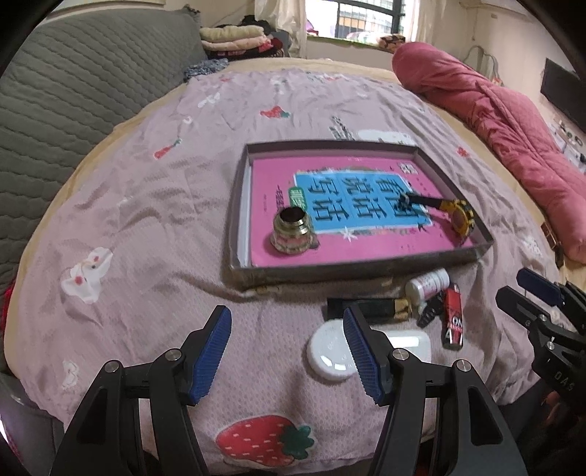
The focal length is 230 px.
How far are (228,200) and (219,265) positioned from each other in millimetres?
100

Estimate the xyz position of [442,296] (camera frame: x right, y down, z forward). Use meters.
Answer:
(0.158, 0.047, 0.193)

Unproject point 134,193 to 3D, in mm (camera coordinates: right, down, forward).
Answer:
(-234, -87, 275)

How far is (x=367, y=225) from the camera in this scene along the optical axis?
24.5cm

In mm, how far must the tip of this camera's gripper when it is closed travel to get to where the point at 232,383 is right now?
83

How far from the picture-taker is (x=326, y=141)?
0.322 m

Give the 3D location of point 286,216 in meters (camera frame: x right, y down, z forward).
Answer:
(-0.002, -0.033, 0.208)

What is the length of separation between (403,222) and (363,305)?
126mm

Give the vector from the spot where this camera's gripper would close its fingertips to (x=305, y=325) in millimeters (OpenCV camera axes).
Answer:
(14, 28, 54)

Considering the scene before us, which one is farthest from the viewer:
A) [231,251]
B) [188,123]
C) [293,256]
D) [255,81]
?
[255,81]

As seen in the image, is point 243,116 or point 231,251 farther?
point 243,116

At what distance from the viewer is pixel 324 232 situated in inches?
9.45

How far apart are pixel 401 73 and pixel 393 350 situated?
3.974 ft

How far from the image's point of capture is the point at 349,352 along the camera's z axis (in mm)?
160

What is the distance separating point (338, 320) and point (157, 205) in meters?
0.263

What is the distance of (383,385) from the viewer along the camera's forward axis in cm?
6.2

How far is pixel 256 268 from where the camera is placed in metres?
0.178

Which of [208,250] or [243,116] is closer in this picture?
[208,250]

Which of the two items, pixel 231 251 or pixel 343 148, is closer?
pixel 231 251

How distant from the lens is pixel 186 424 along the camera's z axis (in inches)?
1.73

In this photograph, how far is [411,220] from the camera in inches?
9.91

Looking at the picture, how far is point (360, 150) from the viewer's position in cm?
33.4

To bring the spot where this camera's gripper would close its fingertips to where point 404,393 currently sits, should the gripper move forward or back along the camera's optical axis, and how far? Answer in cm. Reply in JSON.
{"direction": "back", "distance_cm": 7.7}

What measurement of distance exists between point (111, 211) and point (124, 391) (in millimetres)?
313

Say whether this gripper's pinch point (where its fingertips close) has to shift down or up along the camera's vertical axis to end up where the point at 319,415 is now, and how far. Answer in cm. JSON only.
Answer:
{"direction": "down", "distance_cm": 9.2}

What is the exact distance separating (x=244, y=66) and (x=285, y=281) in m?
1.434

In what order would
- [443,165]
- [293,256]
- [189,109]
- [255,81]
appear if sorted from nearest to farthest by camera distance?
[293,256]
[443,165]
[189,109]
[255,81]
